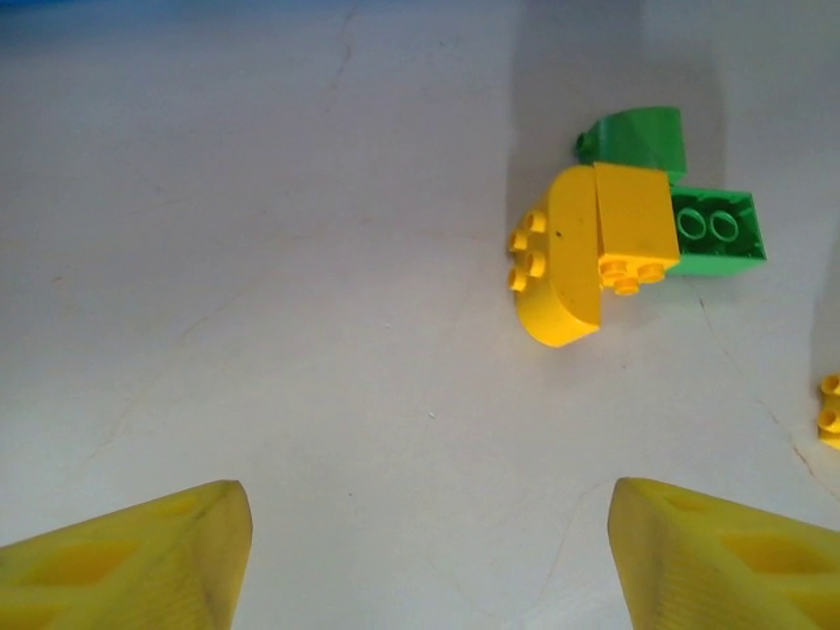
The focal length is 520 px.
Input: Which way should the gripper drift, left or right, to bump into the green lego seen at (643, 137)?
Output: right
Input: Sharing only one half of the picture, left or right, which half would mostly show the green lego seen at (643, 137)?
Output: right
